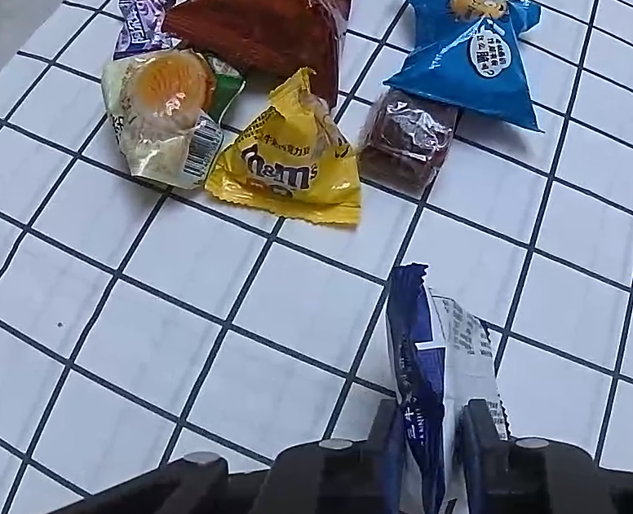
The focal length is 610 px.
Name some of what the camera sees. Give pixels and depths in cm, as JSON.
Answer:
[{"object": "blue-and-white snack packet", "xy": [438, 369], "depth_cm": 13.9}]

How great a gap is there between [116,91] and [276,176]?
0.076 meters

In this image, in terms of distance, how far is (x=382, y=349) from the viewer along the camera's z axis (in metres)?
0.217

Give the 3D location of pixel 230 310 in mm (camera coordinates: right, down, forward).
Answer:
(-32, 19, 222)

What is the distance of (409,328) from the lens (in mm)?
146

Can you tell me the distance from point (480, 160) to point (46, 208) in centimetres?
18.6

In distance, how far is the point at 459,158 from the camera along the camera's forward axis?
0.836ft

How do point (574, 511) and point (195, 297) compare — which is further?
point (195, 297)

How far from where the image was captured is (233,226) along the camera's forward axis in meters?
0.237

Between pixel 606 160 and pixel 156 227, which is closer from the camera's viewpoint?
pixel 156 227

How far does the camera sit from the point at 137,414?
205 millimetres

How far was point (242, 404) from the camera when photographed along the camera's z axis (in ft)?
0.681

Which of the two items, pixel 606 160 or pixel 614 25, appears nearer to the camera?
pixel 606 160

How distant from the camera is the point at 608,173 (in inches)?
10.05

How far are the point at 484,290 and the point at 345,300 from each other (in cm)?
5.4

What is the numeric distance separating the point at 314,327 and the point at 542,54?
0.185 metres

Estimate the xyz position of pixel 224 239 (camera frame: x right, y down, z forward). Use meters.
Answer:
(-0.036, -0.007, 0.234)

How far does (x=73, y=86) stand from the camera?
267mm
